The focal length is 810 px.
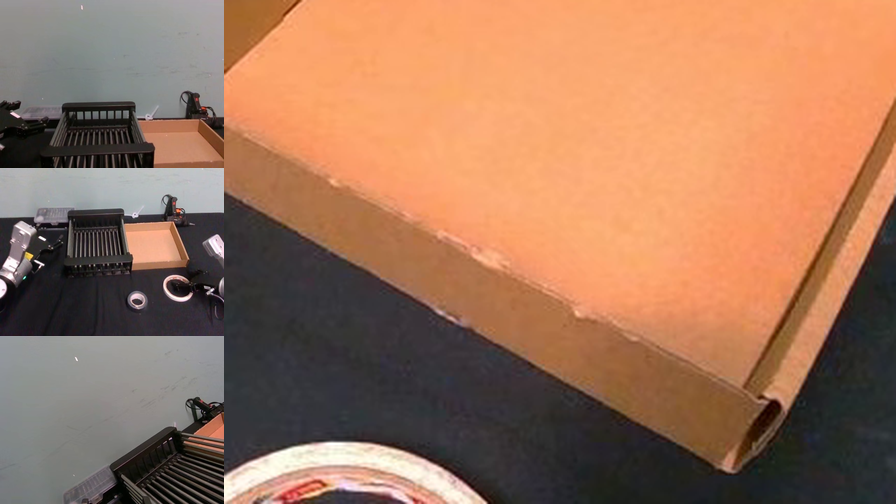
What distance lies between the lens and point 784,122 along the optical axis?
0.261 meters

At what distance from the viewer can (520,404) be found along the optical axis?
0.201m

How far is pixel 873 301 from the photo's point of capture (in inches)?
8.91

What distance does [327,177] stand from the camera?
195 millimetres

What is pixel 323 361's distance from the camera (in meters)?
0.205

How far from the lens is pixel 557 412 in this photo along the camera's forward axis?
20.1cm

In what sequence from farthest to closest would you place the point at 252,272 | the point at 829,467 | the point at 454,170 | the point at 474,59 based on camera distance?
the point at 474,59, the point at 454,170, the point at 252,272, the point at 829,467

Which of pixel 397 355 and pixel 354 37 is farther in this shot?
pixel 354 37

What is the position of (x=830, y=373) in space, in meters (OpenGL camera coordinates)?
(0.069, -0.031, -0.212)

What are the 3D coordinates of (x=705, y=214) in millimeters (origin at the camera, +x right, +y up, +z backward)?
(41, 10, -238)

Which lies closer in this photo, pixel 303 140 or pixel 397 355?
pixel 397 355

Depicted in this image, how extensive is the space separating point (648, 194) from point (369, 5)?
12.1 cm

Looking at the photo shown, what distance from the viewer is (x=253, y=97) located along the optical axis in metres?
0.254

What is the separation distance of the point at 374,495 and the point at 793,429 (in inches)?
4.09

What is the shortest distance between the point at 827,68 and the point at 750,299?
9.5cm

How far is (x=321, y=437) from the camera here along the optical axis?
0.193m

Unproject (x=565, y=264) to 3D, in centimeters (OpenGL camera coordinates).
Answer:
(0.1, -0.4, -22.5)

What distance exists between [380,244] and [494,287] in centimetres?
3.5

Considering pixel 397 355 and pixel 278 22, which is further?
pixel 278 22

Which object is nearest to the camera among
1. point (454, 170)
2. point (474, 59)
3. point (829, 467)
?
point (829, 467)

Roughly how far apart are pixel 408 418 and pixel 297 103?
11.4 cm

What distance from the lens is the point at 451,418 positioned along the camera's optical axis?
198 mm

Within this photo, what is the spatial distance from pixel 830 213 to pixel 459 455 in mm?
128
